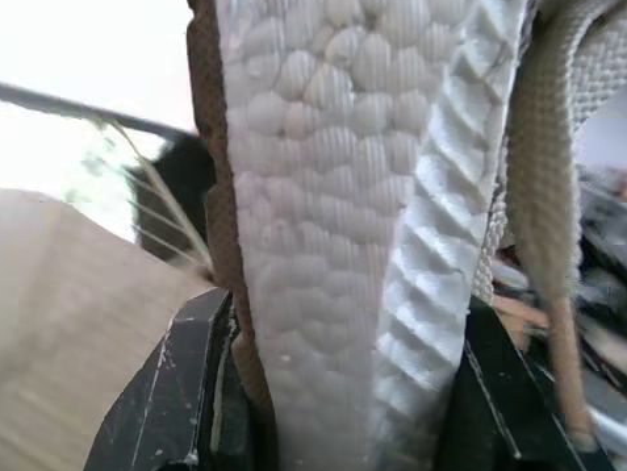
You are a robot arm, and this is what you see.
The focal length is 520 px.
Prompt: What's the distance to the spot at pixel 208,320 from the camera position (inches)?
Response: 2.7

Prompt: What's the distance to the spot at pixel 437,451 from the camera position (inches)?
Response: 2.7

Prompt: What's the distance to the spot at pixel 224,151 from the camera position (inches)?
Response: 2.4

